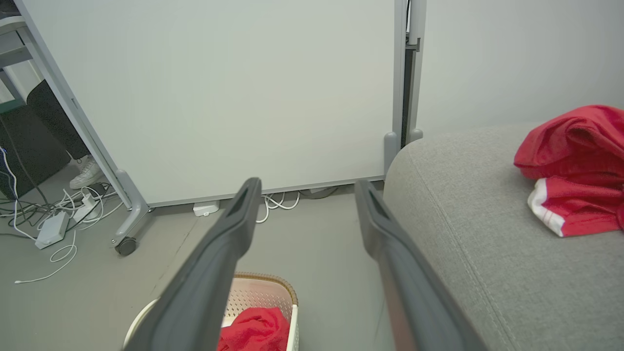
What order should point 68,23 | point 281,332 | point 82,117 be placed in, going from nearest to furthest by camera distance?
point 281,332 < point 68,23 < point 82,117

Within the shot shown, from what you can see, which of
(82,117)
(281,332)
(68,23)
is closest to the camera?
(281,332)

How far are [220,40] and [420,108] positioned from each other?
0.60m

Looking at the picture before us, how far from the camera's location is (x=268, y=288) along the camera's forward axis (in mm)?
490

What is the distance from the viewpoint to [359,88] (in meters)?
0.68

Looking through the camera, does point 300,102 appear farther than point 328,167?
No

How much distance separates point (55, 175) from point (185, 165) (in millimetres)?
1502

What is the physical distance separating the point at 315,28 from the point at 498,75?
1.722 feet

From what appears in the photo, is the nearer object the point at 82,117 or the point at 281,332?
the point at 281,332

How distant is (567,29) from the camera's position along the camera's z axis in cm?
56.7

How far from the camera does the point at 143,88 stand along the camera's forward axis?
68.6 cm

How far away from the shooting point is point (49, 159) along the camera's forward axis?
149.6cm

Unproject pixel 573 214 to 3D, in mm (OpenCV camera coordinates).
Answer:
(274, 42, 231)

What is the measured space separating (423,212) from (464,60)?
53.0 cm

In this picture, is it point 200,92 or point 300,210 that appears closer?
point 200,92

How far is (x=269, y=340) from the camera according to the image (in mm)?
410

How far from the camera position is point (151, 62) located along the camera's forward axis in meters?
0.65

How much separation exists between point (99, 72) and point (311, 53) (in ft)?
2.01

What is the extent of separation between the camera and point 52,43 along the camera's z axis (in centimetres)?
61.7

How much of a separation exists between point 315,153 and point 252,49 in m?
0.36

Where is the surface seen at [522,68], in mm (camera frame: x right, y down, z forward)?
(588, -293, 629)

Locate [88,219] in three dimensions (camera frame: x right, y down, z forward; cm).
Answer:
(-99.7, 20.7, 103.7)

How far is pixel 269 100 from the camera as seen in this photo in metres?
0.70
